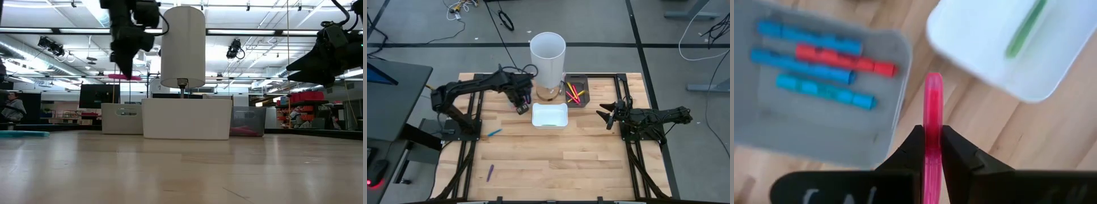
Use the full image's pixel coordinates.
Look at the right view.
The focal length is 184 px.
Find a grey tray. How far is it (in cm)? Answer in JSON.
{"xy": [819, 130], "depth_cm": 23.6}
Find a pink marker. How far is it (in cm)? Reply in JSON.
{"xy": [932, 130], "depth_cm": 10.0}
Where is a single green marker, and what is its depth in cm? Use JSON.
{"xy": [1026, 28], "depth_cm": 23.9}
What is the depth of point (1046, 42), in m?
0.24
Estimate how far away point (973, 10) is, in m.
0.23
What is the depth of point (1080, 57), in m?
0.25
